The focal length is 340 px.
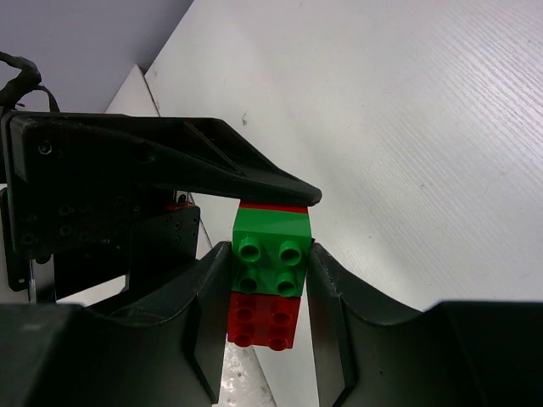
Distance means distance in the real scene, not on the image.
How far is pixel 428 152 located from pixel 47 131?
0.29m

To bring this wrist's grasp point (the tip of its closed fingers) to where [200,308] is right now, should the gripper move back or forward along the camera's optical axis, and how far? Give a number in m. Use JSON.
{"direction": "back", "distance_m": 0.066}

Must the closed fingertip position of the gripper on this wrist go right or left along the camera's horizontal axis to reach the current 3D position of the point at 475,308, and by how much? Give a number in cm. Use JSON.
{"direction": "right", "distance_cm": 2.0}

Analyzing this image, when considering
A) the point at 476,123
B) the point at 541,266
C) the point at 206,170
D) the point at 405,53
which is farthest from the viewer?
the point at 405,53

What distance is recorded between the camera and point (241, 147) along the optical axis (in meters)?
0.18

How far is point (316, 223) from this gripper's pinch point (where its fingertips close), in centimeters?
22.3

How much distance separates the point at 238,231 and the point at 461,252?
8.84 inches

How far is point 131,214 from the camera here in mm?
172

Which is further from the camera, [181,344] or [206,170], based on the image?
[206,170]

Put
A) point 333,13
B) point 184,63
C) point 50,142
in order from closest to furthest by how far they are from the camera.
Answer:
point 50,142 < point 333,13 < point 184,63

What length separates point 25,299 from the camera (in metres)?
0.15

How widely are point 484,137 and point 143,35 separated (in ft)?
2.02

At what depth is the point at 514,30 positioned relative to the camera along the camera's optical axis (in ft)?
0.89

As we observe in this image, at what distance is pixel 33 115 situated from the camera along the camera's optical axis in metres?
0.12

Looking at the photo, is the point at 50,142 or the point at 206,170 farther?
the point at 206,170

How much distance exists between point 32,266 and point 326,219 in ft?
0.88

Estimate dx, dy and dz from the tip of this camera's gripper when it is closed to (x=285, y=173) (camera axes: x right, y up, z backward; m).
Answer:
(0.008, 0.035, -0.019)

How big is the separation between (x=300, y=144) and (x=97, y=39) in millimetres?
477

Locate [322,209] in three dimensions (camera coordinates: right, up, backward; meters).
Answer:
(0.059, -0.008, -0.362)

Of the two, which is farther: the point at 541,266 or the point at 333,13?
the point at 333,13

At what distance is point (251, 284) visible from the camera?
142 mm

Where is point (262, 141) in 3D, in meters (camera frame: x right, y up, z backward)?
(-0.008, 0.078, -0.431)

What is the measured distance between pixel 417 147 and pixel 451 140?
29 millimetres

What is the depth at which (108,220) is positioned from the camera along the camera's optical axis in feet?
0.52

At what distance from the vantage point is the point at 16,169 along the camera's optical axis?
0.397 ft

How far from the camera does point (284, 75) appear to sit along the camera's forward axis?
0.42 metres

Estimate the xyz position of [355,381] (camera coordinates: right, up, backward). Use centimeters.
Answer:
(1.6, -3.4, -6.2)
